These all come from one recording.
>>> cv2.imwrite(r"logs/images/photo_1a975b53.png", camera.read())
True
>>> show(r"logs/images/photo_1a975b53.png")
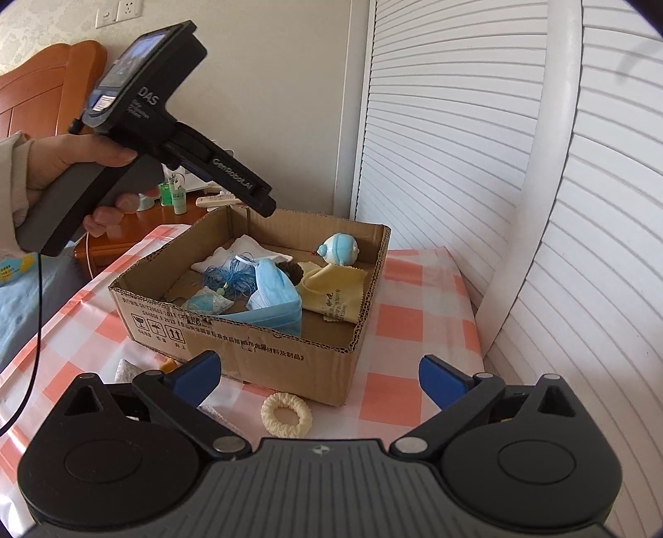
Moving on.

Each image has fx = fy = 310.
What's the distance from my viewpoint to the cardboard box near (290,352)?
23 centimetres
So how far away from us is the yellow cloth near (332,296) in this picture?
35 centimetres
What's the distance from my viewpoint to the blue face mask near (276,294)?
30 centimetres
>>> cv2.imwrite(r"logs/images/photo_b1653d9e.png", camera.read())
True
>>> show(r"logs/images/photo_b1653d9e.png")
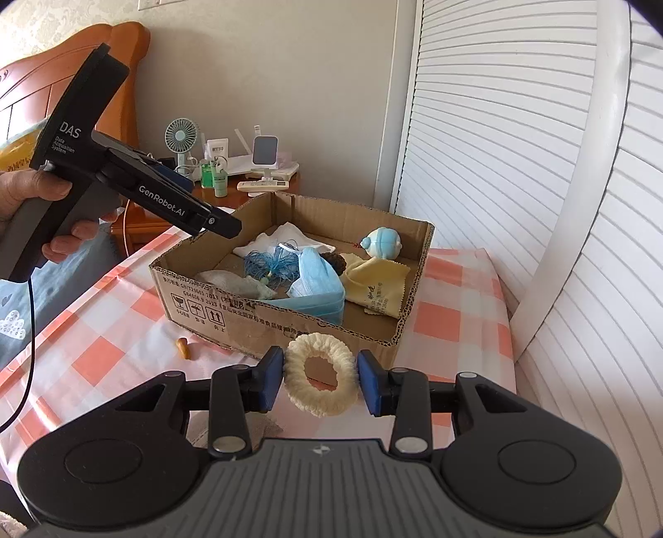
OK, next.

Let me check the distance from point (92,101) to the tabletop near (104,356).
27 centimetres
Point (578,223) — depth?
24 centimetres
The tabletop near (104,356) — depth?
28 centimetres
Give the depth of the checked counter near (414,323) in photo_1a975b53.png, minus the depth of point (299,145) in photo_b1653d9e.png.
-60 centimetres
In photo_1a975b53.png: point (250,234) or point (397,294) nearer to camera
Point (397,294)
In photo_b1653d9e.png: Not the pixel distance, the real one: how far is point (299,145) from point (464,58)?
61 centimetres
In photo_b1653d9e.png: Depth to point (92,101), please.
12 centimetres
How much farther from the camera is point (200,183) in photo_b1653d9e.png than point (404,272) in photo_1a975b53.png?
40 centimetres
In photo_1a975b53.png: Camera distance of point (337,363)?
22 centimetres
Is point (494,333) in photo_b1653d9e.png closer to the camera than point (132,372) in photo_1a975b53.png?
No
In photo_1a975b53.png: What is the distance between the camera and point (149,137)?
15 centimetres
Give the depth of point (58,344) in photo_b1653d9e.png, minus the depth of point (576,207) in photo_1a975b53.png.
6 centimetres
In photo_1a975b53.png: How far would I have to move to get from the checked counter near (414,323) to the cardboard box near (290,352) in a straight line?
19 centimetres
